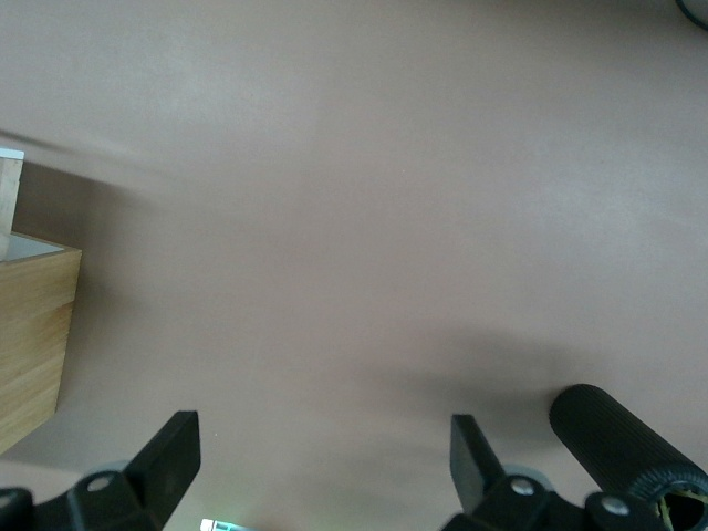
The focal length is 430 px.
Work out how far the box at pixel 32,332 is from the camera's viewpoint. A rough figure will do.
Answer: Around 52cm.
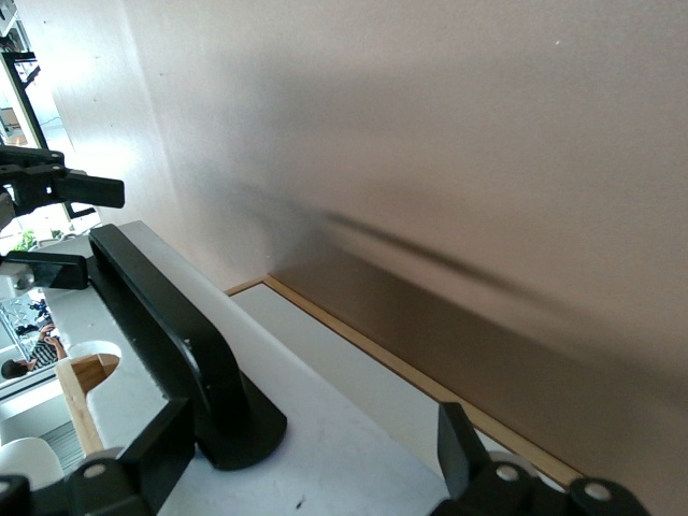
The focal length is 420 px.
Work out how far the point at 467,67 is from the camera's viewpoint. A rough figure will do.
Answer: Around 19cm.
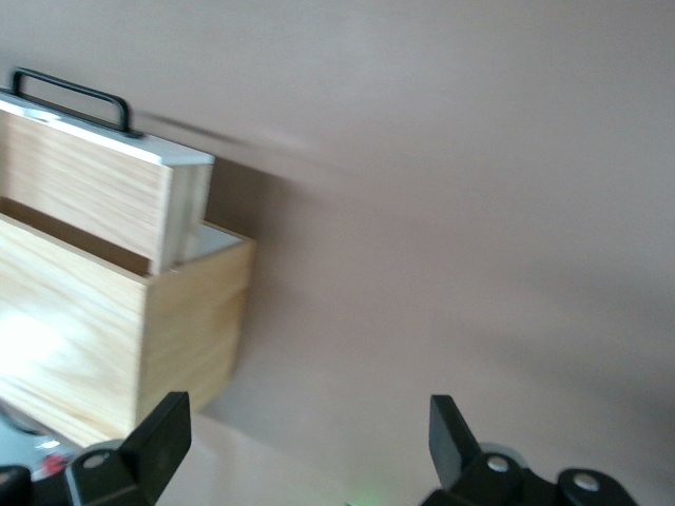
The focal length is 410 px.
Work out how far the drawer at pixel 90,190 is from the camera's viewpoint. A rough figure will do.
Answer: Around 49cm.
